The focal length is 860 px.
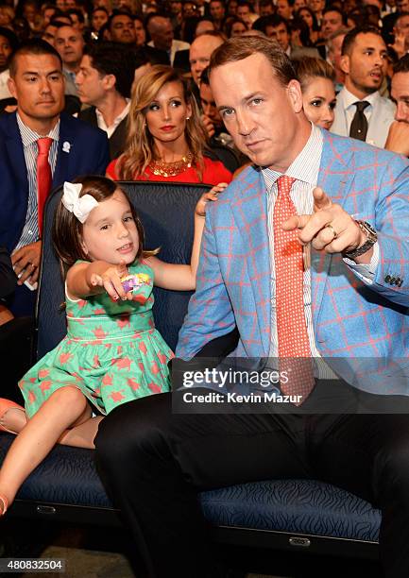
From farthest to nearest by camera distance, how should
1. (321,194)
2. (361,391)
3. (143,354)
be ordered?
(143,354) → (361,391) → (321,194)

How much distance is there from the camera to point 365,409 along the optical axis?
187 cm

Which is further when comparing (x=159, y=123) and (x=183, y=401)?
(x=159, y=123)

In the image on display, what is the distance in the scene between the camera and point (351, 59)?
489 cm

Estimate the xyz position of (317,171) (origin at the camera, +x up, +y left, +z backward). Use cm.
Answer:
(28, -27, -201)

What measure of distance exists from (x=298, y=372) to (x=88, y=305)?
2.14ft

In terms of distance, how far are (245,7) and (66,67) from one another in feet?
11.5

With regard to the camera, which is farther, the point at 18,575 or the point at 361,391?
the point at 18,575

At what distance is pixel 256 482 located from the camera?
6.34 ft

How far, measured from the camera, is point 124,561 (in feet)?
8.09

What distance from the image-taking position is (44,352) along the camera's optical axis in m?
2.53

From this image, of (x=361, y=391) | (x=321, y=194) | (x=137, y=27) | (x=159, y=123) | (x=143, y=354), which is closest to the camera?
(x=321, y=194)

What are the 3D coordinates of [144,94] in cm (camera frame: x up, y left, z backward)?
(78, 24, -346)

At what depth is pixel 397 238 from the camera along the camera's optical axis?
1773mm

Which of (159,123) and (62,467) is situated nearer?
(62,467)

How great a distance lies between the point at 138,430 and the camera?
191cm

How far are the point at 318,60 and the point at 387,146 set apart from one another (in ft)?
1.43

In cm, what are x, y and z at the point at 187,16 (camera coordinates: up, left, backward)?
(326, 20, -1028)

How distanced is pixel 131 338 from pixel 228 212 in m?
0.46

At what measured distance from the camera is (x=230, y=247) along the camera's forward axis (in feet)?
6.97

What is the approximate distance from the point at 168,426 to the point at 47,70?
2123mm

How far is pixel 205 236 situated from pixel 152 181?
441 mm

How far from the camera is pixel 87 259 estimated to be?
2.36 m
